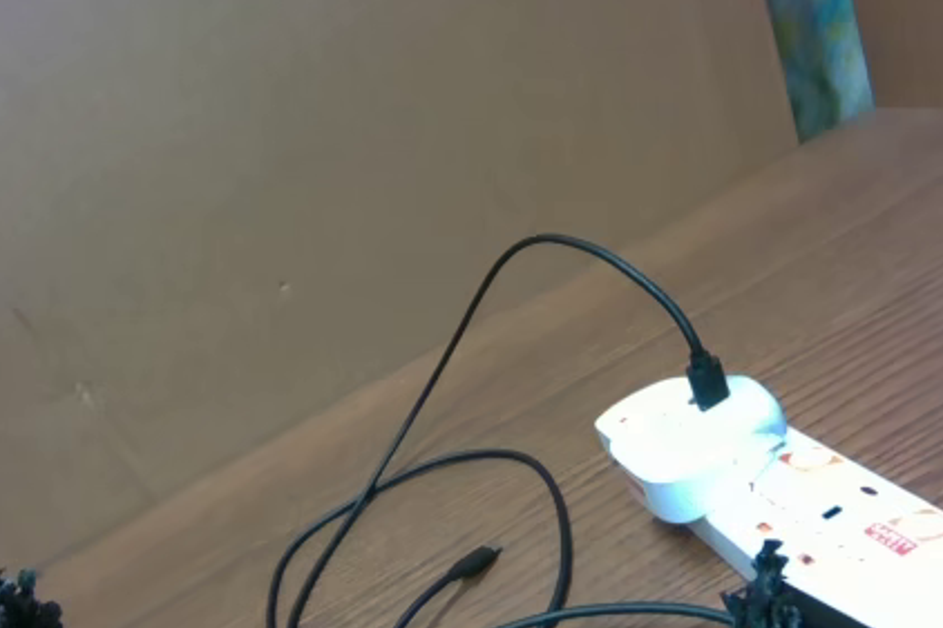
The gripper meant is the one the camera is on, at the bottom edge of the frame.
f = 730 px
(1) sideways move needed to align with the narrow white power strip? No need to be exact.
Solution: Right by 6in.
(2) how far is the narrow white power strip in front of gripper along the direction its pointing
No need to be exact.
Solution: Around 7in.
